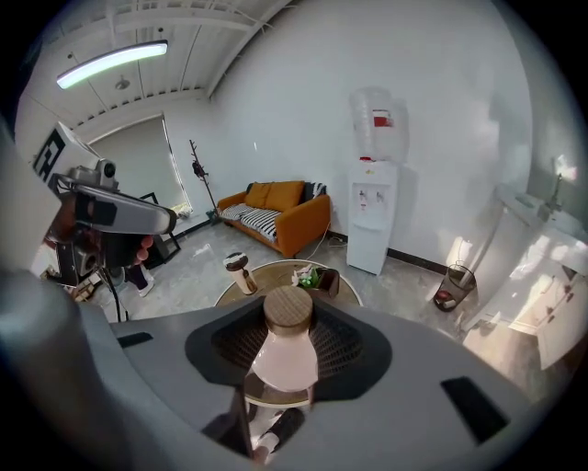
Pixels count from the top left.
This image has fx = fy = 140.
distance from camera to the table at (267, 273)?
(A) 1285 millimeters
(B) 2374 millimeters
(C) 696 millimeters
(C)
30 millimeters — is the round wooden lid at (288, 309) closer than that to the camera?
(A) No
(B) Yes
(A)
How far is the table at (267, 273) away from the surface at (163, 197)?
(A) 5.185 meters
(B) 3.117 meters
(B)
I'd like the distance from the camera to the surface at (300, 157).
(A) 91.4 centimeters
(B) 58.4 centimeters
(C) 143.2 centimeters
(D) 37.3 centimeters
(C)
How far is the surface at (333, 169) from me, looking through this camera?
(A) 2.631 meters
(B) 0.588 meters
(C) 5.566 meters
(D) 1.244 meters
(D)
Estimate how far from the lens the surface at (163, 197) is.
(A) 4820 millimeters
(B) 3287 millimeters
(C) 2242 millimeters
(C)
